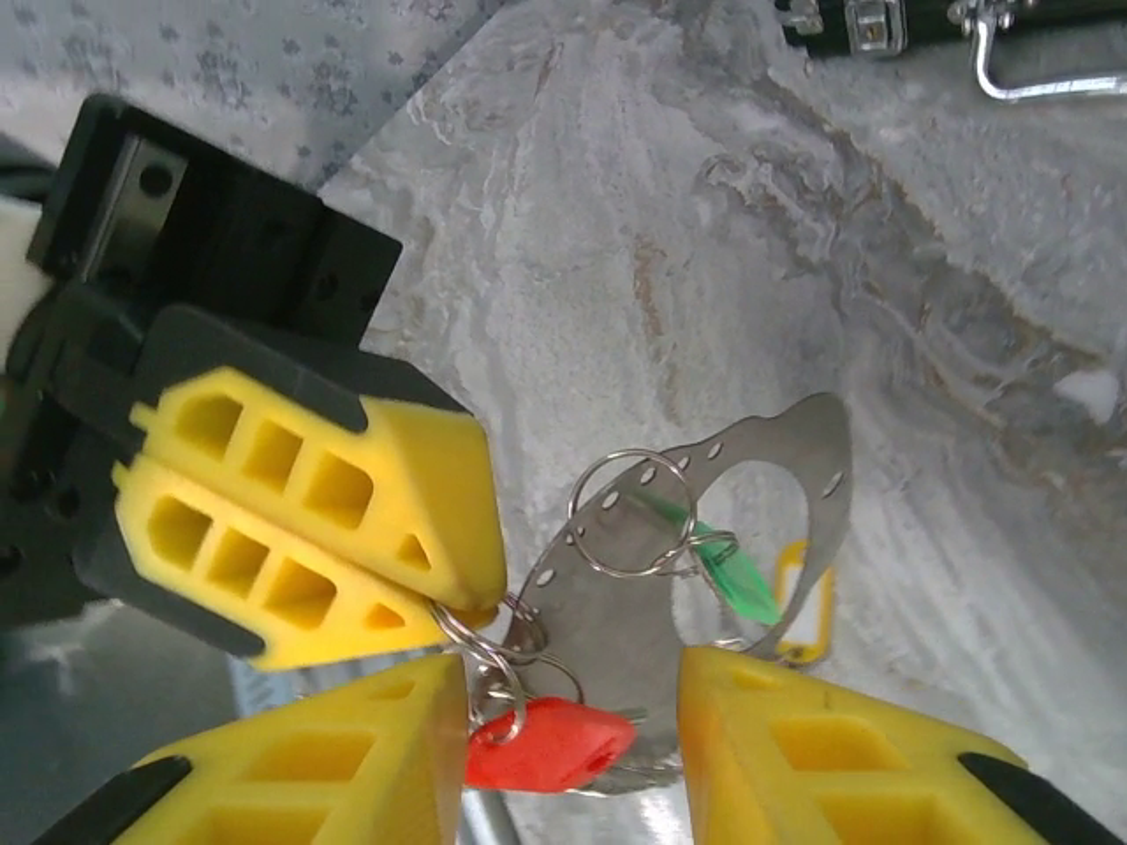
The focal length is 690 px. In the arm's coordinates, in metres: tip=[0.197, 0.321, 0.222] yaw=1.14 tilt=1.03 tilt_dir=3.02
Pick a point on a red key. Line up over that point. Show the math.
Red key: pixel (569, 743)
Going straight down, the gripper lands at: (828, 757)
Error right in the picture ≈ -0.016 m
Error up in the picture ≈ -0.005 m, ignoring height (the point only appears above the landing spot because of the viewpoint)
Picture right, in the arm's axes = (cos(yaw), sin(yaw)) = (cos(1.14), sin(1.14)) = (0.418, 0.909)
Picture up, in the arm's axes = (-sin(yaw), cos(yaw)) = (-0.909, 0.418)
Move = error right × picture right + error up × picture up = -0.016 × (0.418, 0.909) + (-0.005) × (-0.909, 0.418) = (-0.002, -0.017) m
Target = tip + move = (0.197, 0.321) + (-0.002, -0.017) = (0.195, 0.304) m
Distance to move = √((-0.002)² + (-0.017)²) = 0.017 m
Lined up already (within 0.02 m)? 0.017 < 0.02, so yes
